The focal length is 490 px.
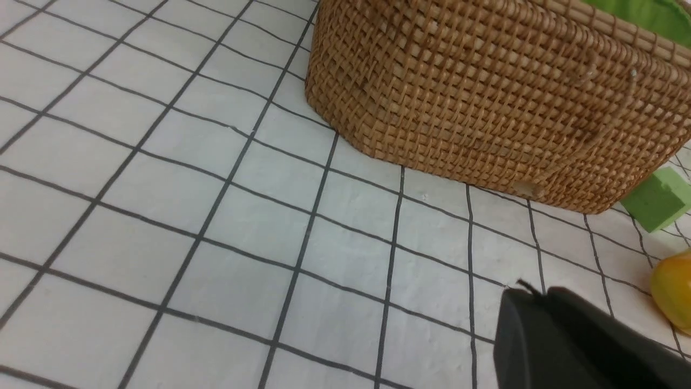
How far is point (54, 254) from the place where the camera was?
0.641 ft

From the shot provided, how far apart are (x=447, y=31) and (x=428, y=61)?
0.018m

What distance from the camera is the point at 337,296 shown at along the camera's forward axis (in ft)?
0.754

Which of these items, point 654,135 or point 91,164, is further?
point 654,135

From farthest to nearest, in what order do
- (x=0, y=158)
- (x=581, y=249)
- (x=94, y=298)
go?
(x=581, y=249) > (x=0, y=158) > (x=94, y=298)

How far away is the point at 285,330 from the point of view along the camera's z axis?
20.9 centimetres

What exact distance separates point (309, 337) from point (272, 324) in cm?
1.7

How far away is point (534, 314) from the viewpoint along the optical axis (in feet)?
0.324

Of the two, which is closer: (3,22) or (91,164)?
(91,164)

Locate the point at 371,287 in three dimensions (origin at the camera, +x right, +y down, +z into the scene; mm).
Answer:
(11, 43, 240)

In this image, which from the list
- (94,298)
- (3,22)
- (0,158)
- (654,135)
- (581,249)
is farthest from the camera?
(581,249)

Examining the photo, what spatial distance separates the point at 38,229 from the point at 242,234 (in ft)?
0.272

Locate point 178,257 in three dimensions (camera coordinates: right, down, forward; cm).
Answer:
(-7.4, 2.5, 21.5)

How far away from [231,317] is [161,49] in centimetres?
19.0

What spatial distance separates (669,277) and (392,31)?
0.221 meters

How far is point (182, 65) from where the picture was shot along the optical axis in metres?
0.304

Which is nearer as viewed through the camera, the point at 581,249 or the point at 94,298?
the point at 94,298

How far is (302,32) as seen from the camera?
1.249 feet

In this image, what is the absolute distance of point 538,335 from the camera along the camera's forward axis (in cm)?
9.1

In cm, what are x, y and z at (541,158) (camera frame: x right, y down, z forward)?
(12.1, -2.7, 30.8)

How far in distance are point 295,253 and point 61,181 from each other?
10.9 centimetres

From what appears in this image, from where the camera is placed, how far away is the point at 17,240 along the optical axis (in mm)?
194

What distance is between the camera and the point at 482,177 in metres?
0.320
